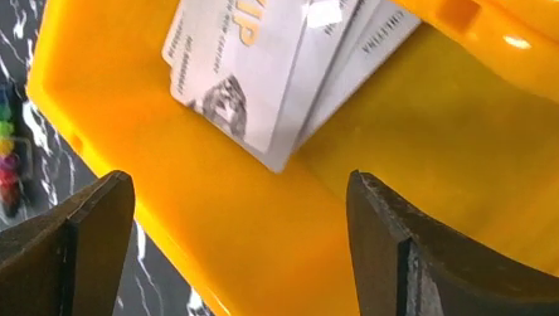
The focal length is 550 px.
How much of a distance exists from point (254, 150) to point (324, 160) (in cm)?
3.0

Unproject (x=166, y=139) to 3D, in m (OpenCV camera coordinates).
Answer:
(-0.044, -0.008, 0.211)

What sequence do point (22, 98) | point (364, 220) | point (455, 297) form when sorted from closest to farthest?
point (455, 297)
point (364, 220)
point (22, 98)

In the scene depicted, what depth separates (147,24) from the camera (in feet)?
0.706

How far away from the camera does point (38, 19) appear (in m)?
0.329

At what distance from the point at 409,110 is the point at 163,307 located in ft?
0.671

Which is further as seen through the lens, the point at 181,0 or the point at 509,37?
the point at 181,0

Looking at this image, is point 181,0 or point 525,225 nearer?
point 525,225

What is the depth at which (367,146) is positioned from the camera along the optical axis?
0.213m

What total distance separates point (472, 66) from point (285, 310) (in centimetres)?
10.0

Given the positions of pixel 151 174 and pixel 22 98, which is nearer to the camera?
pixel 151 174

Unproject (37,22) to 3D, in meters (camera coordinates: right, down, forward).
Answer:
(-0.151, -0.085, 0.330)

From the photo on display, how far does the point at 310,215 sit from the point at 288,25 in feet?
0.236

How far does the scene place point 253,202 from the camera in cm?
20.3

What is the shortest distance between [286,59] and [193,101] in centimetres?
5.1

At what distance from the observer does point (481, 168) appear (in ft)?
0.617

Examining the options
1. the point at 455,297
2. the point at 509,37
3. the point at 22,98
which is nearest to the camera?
the point at 455,297

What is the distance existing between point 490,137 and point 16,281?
0.152 m

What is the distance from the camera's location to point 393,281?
0.334 feet

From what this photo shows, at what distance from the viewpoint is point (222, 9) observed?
204mm

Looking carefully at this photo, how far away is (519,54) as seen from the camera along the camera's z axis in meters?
0.100

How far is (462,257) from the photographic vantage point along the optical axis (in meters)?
0.086

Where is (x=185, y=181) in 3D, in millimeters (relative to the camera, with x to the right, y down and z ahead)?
(-34, 8, 199)
